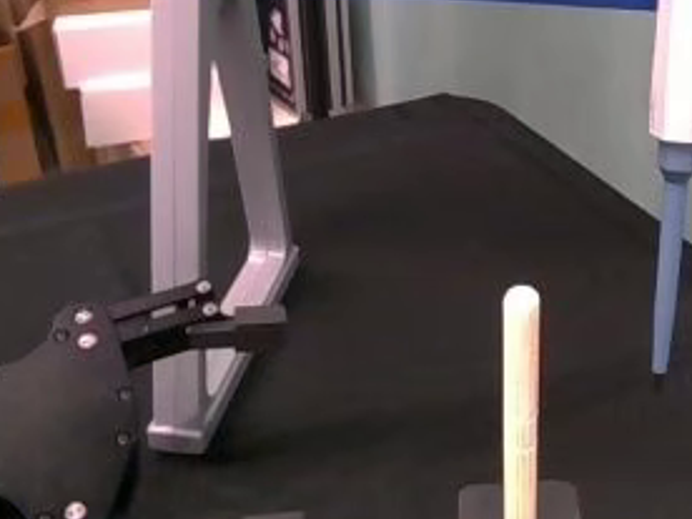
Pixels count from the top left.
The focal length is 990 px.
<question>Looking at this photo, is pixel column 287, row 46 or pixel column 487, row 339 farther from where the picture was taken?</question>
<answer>Pixel column 287, row 46 is the more distant one.</answer>
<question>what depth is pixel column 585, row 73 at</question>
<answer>Close to 1115 millimeters.</answer>
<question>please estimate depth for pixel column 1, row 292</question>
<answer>Approximately 595 millimeters.</answer>
